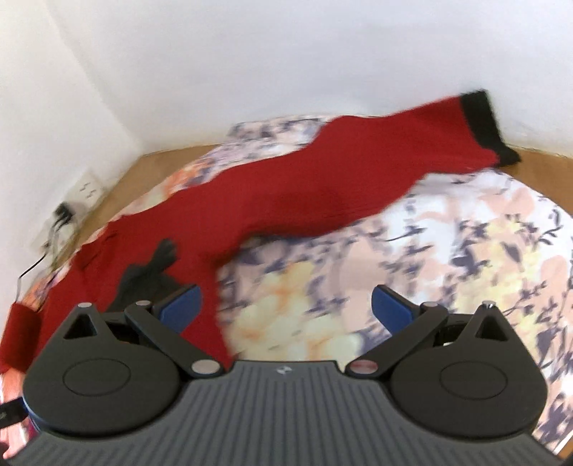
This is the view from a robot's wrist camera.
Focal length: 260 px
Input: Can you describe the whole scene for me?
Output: A red garment with black trim is laid out with one sleeve stretched across a floral-patterned cloth. White walls stand behind it, with a socket and a dark cable on the left. Two dark gripper parts with blue pieces fill the bottom of the view.
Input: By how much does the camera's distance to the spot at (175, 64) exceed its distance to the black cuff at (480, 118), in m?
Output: Approx. 0.233 m.
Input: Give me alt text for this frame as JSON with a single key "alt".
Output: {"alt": "Red garment with black trim spread on a floral-patterned cloth, with dark gripper parts in the foreground"}
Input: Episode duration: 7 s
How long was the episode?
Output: The episode lasted 7 s.
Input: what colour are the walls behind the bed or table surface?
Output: white
